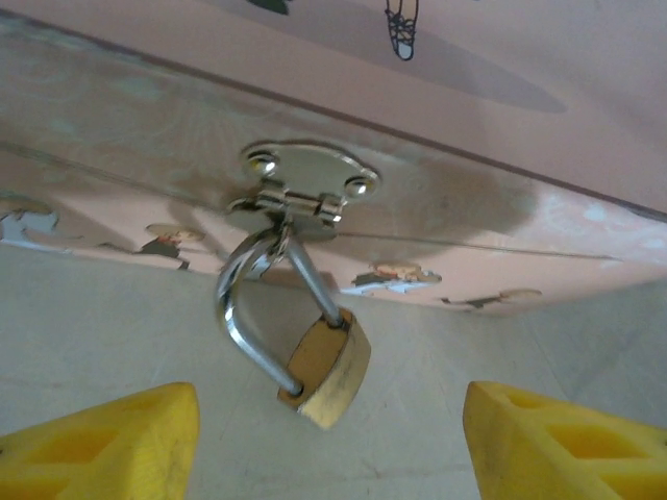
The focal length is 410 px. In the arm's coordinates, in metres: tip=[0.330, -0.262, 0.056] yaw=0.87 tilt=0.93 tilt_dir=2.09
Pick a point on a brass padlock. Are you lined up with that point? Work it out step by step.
Brass padlock: pixel (330, 363)
Going straight down, the gripper lands at: (309, 408)
Offset right in the image: about 0.005 m
Offset up in the image: about 0.012 m
Image right, in the arm's axes = (cos(yaw), sin(yaw)) = (cos(0.87), sin(0.87)) = (0.645, 0.764)
Image up, in the arm's axes = (-sin(yaw), cos(yaw)) = (-0.764, 0.645)
Move = offset right * image right + offset up * image up = 0.005 * (0.645, 0.764) + 0.012 * (-0.764, 0.645) = (-0.006, 0.012) m
Goal = tip + move = (0.330, -0.262) + (-0.006, 0.012) = (0.324, -0.250) m
Length of the move = sqrt((-0.006)^2 + 0.012^2) = 0.013 m
Lined up (within 0.02 m)? 0.013 < 0.02, so yes
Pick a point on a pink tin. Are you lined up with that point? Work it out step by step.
Pink tin: pixel (499, 156)
Going straight down, the gripper lands at: (309, 408)
Offset right in the image: about 0.008 m
Offset up in the image: about 0.037 m
Image right, in the arm's axes = (cos(yaw), sin(yaw)) = (cos(0.87), sin(0.87)) = (0.645, 0.764)
Image up, in the arm's axes = (-sin(yaw), cos(yaw)) = (-0.764, 0.645)
Move = offset right * image right + offset up * image up = 0.008 * (0.645, 0.764) + 0.037 * (-0.764, 0.645) = (-0.023, 0.030) m
Goal = tip + move = (0.330, -0.262) + (-0.023, 0.030) = (0.307, -0.232) m
Length of the move = sqrt((-0.023)^2 + 0.030^2) = 0.038 m
Lined up (within 0.02 m)? 0.038 >= 0.02, so no
